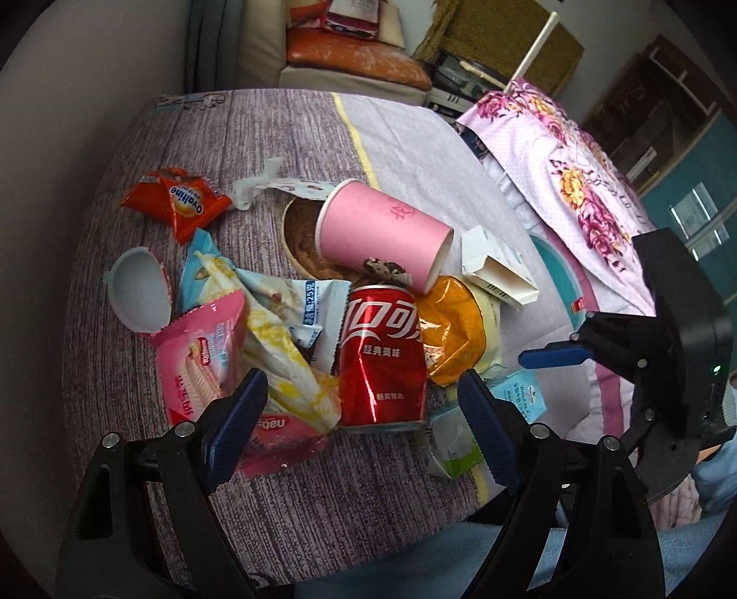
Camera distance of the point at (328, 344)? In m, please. 0.193 metres
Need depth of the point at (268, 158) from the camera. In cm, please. 28.1 centimetres
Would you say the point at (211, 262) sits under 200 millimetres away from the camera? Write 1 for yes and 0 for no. 1
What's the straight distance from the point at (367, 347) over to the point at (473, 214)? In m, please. 0.278 metres
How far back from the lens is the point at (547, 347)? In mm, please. 172 millimetres
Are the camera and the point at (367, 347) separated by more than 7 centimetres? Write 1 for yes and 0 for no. 1
